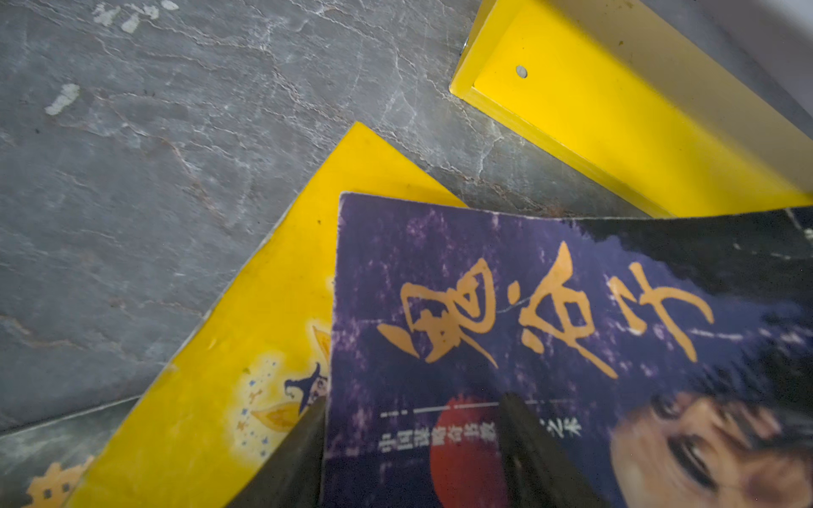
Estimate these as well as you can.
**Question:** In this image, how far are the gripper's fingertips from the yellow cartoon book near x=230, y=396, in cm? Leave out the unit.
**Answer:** 5.8

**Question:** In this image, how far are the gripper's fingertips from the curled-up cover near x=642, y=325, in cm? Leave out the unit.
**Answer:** 10.1

